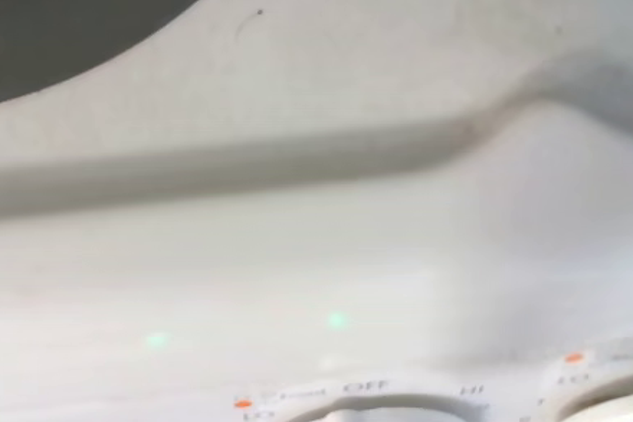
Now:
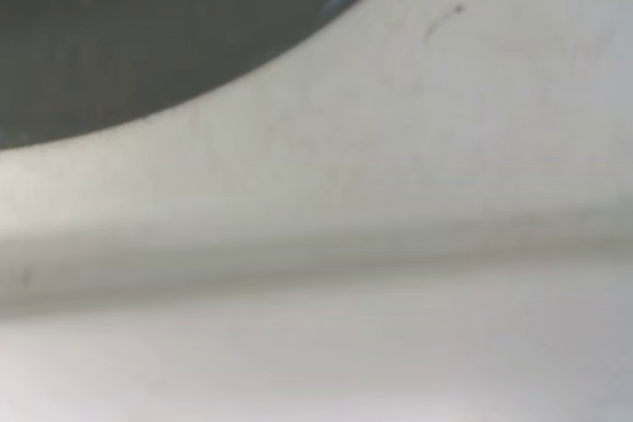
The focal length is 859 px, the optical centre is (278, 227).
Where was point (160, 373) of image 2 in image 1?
[40, 260]
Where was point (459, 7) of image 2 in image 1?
[260, 11]
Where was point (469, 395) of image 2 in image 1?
[252, 274]
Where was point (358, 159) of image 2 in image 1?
[189, 118]
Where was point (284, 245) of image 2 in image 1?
[135, 179]
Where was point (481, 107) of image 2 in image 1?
[275, 81]
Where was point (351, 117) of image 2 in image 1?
[184, 89]
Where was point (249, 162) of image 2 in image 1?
[112, 121]
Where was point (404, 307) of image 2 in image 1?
[207, 215]
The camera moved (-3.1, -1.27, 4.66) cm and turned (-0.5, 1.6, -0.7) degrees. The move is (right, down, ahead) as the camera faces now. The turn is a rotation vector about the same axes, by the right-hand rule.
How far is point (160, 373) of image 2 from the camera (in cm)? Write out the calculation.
In image 1: (40, 260)
Lens distortion: small
Without the rotation = (40, 260) rotated by (0.5, -1.6, 0.7) degrees = (14, 250)
Shift in x = 14 - 160 = -146 px
Pixels from centre = 14 - 278 = -264 px
Depth = (focal length × move right - pixels from centre × move ahead) / shift = (859 × (-3.1) - (-264) × 4.66) / (-146) = (-2662.9 - (-1230.24)) / (-146) = -1432.66 / (-146) = 9.8 cm
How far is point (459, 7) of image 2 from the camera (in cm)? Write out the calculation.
In image 1: (260, 11)
Lens distortion: small
Without the rotation = (260, 11) rotated by (0.5, -1.6, 0.7) degrees = (239, 2)
Shift in x = 239 - 459 = -220 px
Pixels from centre = 239 - 278 = -39 px
Depth = (focal length × move right - pixels from centre × move ahead) / shift = (859 × (-3.1) - (-39) × 4.66) / (-220) = (-2662.9 - (-181.74)) / (-220) = -2481.16 / (-220) = 11.3 cm
